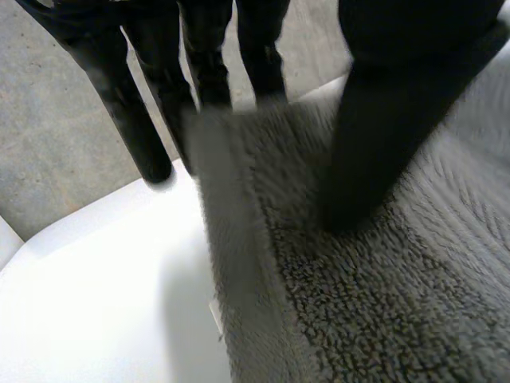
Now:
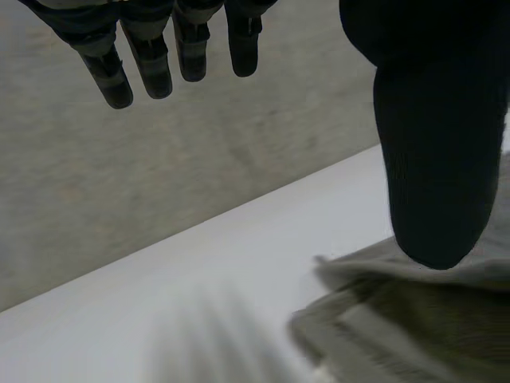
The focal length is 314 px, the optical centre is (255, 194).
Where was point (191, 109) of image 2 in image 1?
out of view
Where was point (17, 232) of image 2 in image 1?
[69, 123]
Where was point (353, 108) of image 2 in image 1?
out of view
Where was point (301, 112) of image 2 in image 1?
out of view
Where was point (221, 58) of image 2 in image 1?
out of view
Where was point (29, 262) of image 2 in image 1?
[88, 158]
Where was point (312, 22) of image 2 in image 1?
out of view
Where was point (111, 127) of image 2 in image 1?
out of view
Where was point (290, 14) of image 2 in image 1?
out of view
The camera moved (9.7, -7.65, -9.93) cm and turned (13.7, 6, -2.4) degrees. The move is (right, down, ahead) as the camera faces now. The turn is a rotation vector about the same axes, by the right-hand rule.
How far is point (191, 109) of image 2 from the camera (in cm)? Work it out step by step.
In image 1: out of view, so can't triangulate
Depth by eye ≈ 64.0 cm
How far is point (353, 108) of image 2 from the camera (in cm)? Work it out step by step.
In image 1: out of view, so can't triangulate
Depth by eye ≈ 79.1 cm
